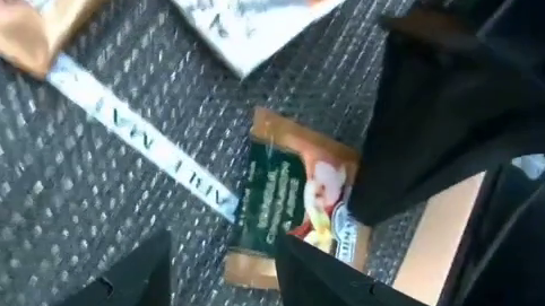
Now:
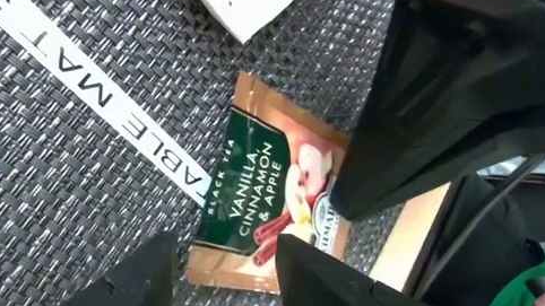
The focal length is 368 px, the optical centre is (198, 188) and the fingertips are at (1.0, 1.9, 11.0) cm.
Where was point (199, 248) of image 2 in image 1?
[233, 257]
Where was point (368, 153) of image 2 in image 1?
[374, 165]
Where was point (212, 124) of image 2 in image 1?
[235, 153]
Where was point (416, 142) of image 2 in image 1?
[414, 154]
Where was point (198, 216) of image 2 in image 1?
[229, 230]
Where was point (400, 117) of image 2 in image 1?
[398, 133]
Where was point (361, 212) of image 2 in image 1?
[374, 217]
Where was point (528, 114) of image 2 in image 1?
[510, 122]
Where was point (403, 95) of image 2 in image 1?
[400, 113]
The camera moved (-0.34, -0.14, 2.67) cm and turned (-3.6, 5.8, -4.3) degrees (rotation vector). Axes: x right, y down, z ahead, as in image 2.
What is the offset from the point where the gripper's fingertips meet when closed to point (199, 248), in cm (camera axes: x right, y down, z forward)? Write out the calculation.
Match in image 1: (233, 257)
Lens distortion: small
Corrected for the turn = (233, 257) rotated by (3.6, -5.8, 4.3) degrees = (191, 234)
Shift in y = 234 - 248 = -14 px
Pixels from centre = 234 - 188 = 46 px
Depth = (focal length × move down - pixels from centre × move ahead) / shift = (368 × (-0.14) - 46 × 2.67) / (-14) = (-51.52 - 122.82) / (-14) = -174.34 / (-14) = 12.5 cm
Right of the camera = (x - centre x) × depth / focal length = (199 - 198) × 12.5 / 368 = 0.0 cm
Down from the camera = (y - centre y) × depth / focal length = (248 - 188) × 12.5 / 368 = 2.0 cm
From the fingertips = (right, down, depth) - fingertips = (0.0, 2.0, 12.5) - (1.0, 1.9, 11.0) = (-1.0, 0.1, 1.5) cm
If I closed now, would that point be between the fingertips? maybe
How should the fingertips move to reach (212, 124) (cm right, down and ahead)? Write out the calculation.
Match in image 1: (235, 153)
Lens distortion: small
Corrected for the turn = (235, 153) rotated by (3.6, -5.8, 4.3) degrees = (201, 131)
Shift in x = 201 - 212 = -11 px
Pixels from centre = 201 - 198 = 3 px
Depth = (focal length × move right - pixels from centre × move ahead) / shift = (368 × (-0.34) - 3 × 2.67) / (-11) = (-125.12 - 8.01) / (-11) = -133.13 / (-11) = 12.1 cm
Right of the camera = (x - centre x) × depth / focal length = (212 - 198) × 12.1 / 368 = 0.5 cm
Down from the camera = (y - centre y) × depth / focal length = (124 - 188) × 12.1 / 368 = -2.1 cm
From the fingertips = (right, down, depth) - fingertips = (0.5, -2.1, 12.1) - (1.0, 1.9, 11.0) = (-0.5, -4.0, 1.1) cm
If I closed now, would that point be between the fingertips? no
